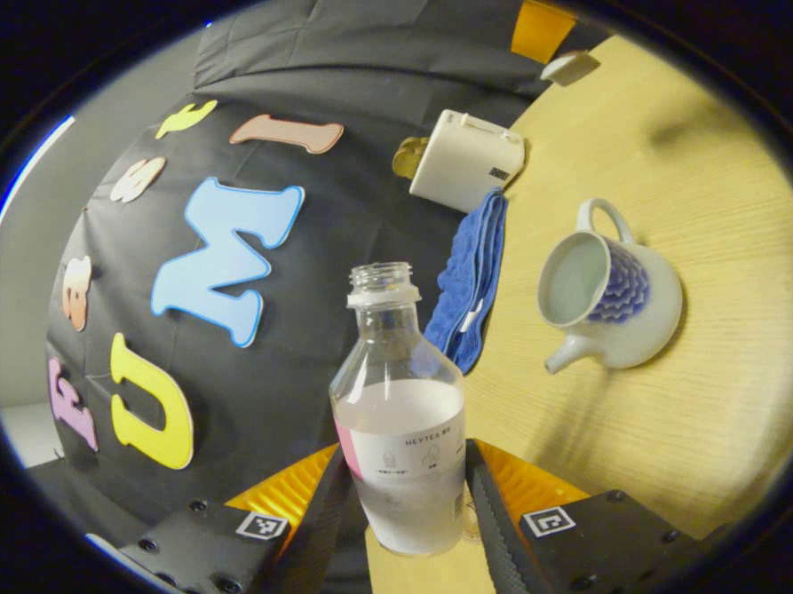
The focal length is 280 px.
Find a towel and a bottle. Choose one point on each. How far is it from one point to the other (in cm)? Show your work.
Towel: at (467, 281), depth: about 44.4 cm
Bottle: at (396, 384), depth: about 10.2 cm
Gap in the image plane: about 15.0 cm
Depth gap = 44.4 - 10.2 = 34.2 cm
Straight-line distance = sqrt(gap in the image plane^2 + depth gap^2) = sqrt(15.0^2 + 34.2^2) = 37.3 cm
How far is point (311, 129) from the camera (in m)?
0.482
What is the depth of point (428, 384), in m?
0.104
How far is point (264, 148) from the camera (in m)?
0.472
